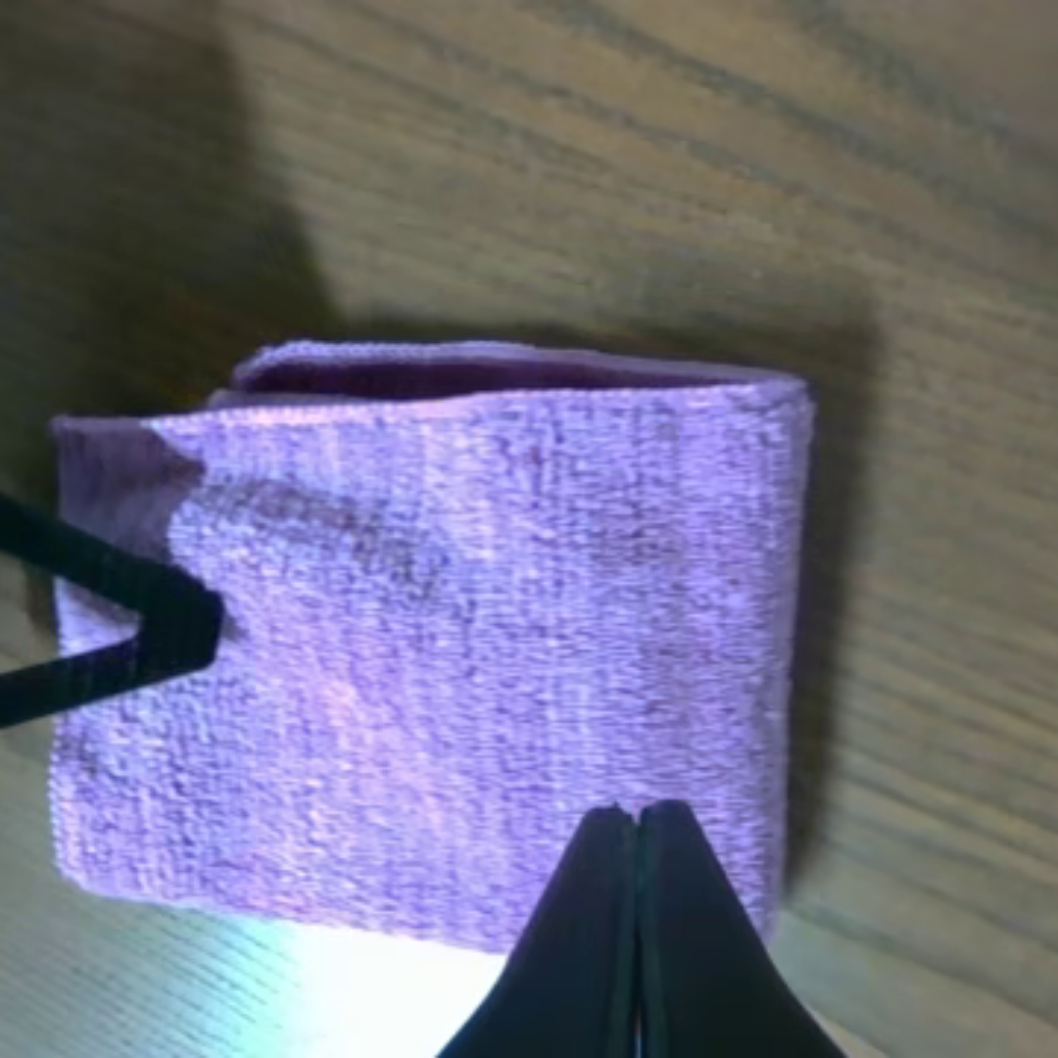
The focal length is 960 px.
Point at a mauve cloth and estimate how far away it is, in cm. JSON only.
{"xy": [486, 524], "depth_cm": 19.0}
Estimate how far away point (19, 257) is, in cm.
24.7
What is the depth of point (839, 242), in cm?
19.6
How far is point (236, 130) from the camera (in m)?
0.23
